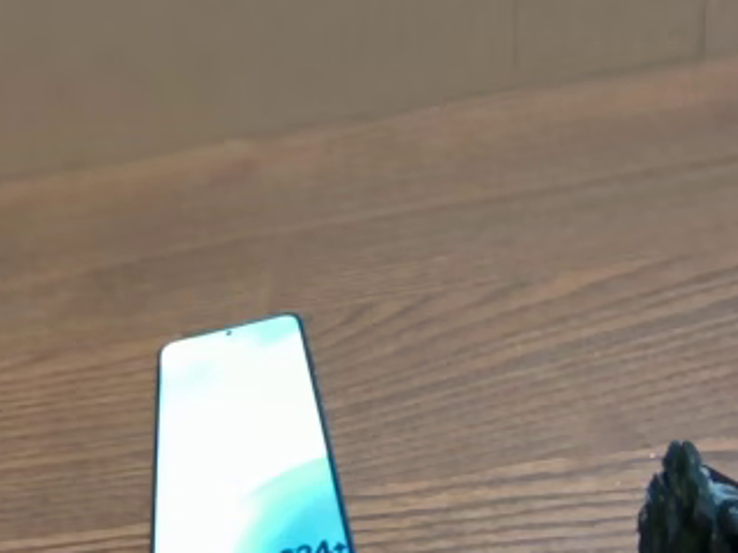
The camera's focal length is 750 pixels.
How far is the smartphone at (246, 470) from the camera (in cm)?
30.8
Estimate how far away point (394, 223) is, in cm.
46.7
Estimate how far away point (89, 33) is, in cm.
58.9
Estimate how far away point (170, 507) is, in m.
0.301
